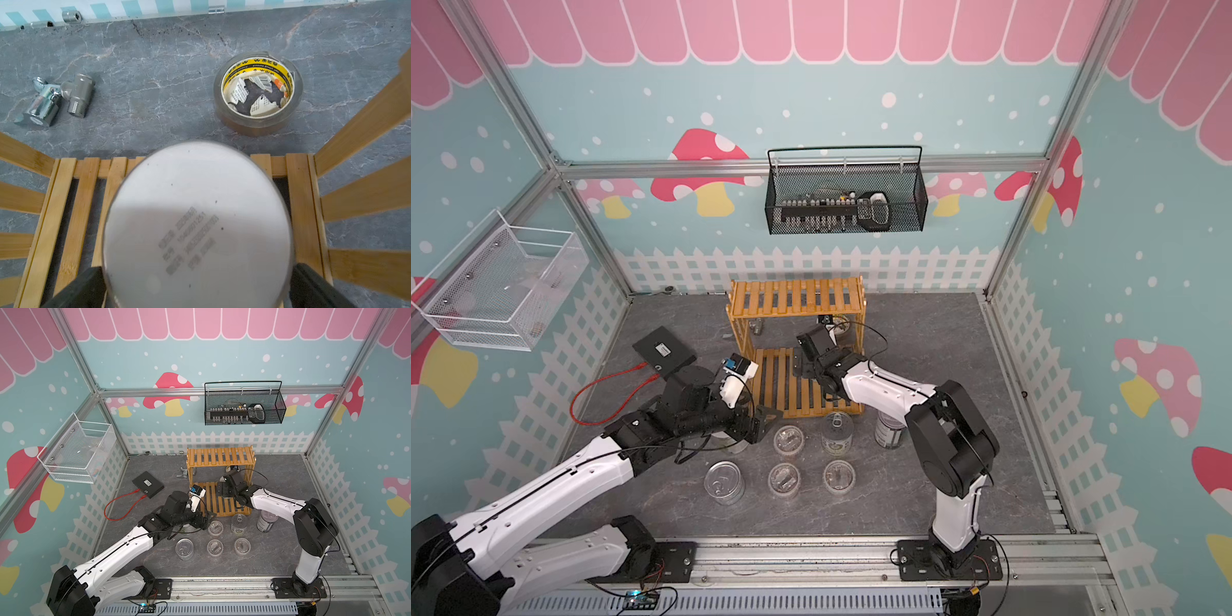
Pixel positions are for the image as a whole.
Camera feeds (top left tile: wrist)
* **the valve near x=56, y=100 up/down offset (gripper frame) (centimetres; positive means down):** -4.6
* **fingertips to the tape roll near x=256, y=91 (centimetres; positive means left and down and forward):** -7.1, -6.1, 19.0
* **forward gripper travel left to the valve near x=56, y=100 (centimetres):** 22.3
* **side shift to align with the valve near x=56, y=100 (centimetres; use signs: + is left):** 19.9
